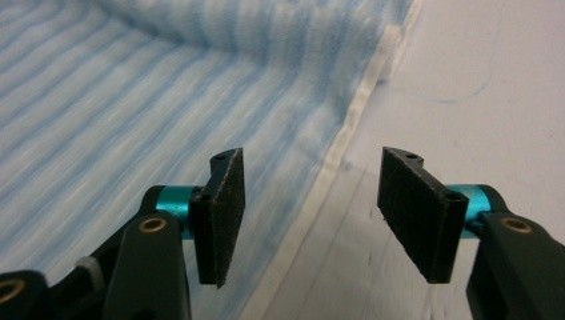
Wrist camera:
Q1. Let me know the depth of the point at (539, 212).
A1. Somewhere near 12.3 cm.

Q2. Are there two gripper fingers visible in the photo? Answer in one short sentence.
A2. Yes, two gripper fingers are visible.

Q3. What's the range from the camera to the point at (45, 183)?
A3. The point at (45, 183) sits about 12.7 cm away.

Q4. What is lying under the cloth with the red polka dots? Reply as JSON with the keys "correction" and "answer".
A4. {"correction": "The cloth has blue and white stripes, not red polka dots.", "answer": "a pale, whitish surface"}

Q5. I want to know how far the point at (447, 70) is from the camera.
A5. 17.1 cm or so.

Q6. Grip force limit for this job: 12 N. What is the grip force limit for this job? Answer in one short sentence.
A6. The grip force limit is 12 N.

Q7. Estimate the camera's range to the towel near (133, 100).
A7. Around 15.5 cm.

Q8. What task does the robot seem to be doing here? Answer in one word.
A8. Folding

